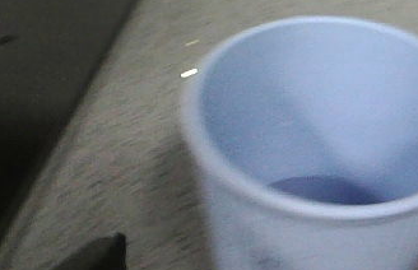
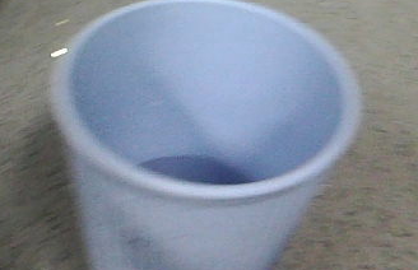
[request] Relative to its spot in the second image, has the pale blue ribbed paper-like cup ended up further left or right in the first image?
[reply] Right
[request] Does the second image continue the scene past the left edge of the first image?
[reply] No
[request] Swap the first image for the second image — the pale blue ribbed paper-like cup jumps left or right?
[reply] Left
